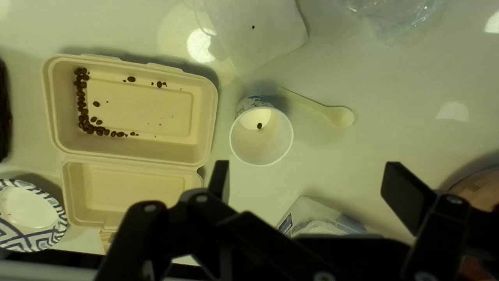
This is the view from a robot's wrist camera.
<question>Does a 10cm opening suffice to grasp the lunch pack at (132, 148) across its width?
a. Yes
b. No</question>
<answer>b. No</answer>
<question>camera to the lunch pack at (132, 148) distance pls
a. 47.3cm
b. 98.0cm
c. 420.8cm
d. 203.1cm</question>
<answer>a. 47.3cm</answer>
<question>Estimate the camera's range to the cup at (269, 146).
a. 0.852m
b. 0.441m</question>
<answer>b. 0.441m</answer>
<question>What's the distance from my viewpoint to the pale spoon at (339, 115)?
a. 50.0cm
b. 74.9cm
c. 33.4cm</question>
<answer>a. 50.0cm</answer>
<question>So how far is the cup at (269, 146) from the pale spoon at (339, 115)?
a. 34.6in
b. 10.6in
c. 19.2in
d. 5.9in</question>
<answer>d. 5.9in</answer>
